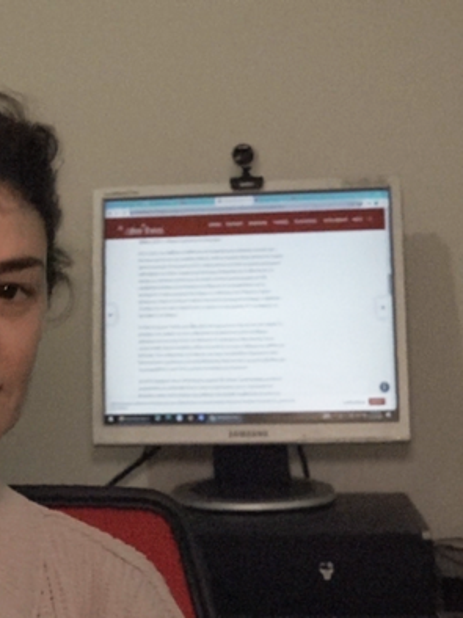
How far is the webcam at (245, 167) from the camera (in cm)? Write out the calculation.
Endpoints: (246, 143), (246, 190)
True span: about 7.8 cm
Apparent span = 190 - 143 = 47 px
Focal length: about 940 px
Depth = focal length * true span / apparent span = 940 * 7.8 / 47 = 156.0 cm
